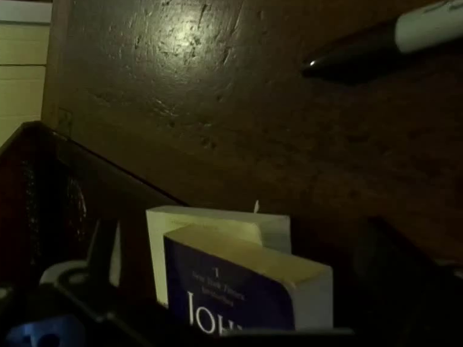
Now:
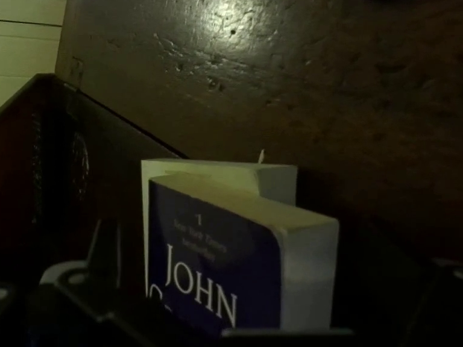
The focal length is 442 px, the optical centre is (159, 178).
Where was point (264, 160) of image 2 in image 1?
[259, 210]
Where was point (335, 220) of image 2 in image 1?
[329, 268]
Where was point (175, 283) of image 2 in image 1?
[198, 324]
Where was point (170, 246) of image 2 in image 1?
[190, 293]
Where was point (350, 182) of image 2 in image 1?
[334, 229]
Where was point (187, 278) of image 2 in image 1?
[209, 320]
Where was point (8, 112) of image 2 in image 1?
[0, 161]
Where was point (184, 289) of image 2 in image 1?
[207, 329]
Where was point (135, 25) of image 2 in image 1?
[123, 83]
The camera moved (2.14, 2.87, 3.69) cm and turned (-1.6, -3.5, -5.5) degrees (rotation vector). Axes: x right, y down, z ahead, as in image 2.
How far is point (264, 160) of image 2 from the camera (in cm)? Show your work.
Same point in image 1: (259, 210)
Lens distortion: small
With the camera's turn undone = (259, 210) rotated by (1.6, 3.5, 5.5) degrees = (285, 209)
Parallax in y = 209 - 160 = 49 px
Pixels from centre = 209 - 178 = 31 px
Depth = (focal length · move down - pixels from centre · move ahead) / parallax = (442 · 2.87 - 31 · 3.69) / 49 = (1268.54 - 114.39) / 49 = 1154.15 / 49 = 23.6 cm
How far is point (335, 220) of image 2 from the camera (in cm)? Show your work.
Same point in image 1: (329, 268)
Lens distortion: small
With the camera's turn undone = (329, 268) rotated by (1.6, 3.5, 5.5) degrees = (351, 275)
Parallax in y = 275 - 220 = 55 px
Pixels from centre = 275 - 178 = 97 px
Depth = (focal length · move down - pixels from centre · move ahead) / parallax = (442 · 2.87 - 97 · 3.69) / 55 = (1268.54 - 357.93) / 55 = 910.61 / 55 = 16.6 cm
